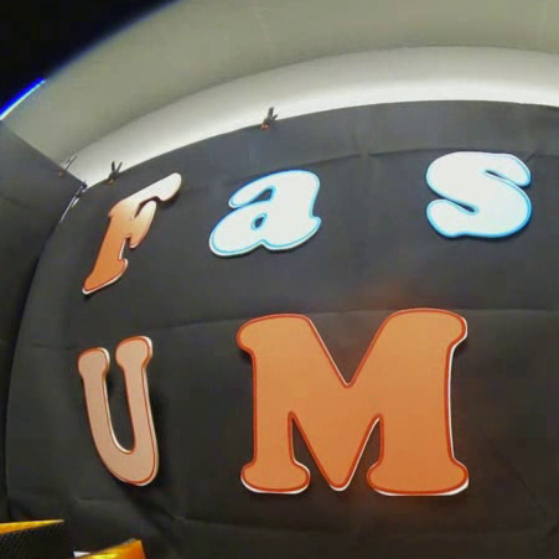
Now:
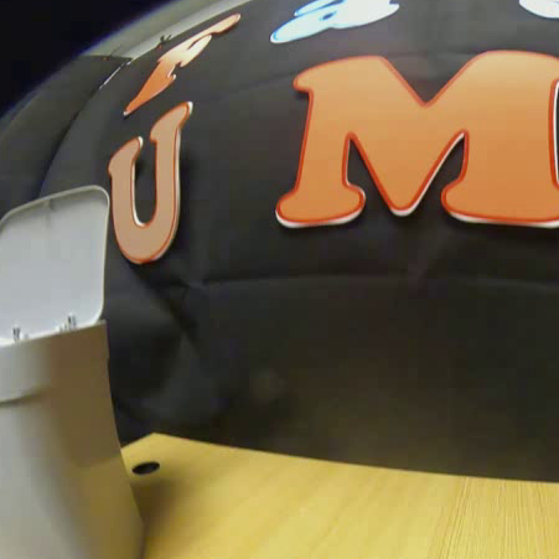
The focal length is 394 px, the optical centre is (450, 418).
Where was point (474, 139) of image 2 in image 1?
[387, 421]
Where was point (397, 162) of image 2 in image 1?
[330, 444]
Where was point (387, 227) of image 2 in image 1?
[329, 496]
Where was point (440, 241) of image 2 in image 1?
[370, 506]
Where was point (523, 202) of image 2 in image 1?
[428, 478]
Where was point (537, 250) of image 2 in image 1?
[444, 509]
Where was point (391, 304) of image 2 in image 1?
[339, 551]
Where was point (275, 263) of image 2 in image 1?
[246, 514]
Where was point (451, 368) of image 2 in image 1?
out of view
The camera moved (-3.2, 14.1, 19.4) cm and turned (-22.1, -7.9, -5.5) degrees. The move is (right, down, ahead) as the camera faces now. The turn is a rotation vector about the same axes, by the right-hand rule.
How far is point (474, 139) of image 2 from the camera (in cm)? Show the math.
In image 1: (387, 421)
Lens distortion: too large to triangulate
Depth ≈ 33.7 cm
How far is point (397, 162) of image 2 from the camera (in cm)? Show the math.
In image 1: (330, 444)
Lens distortion: too large to triangulate
Depth ≈ 35.6 cm
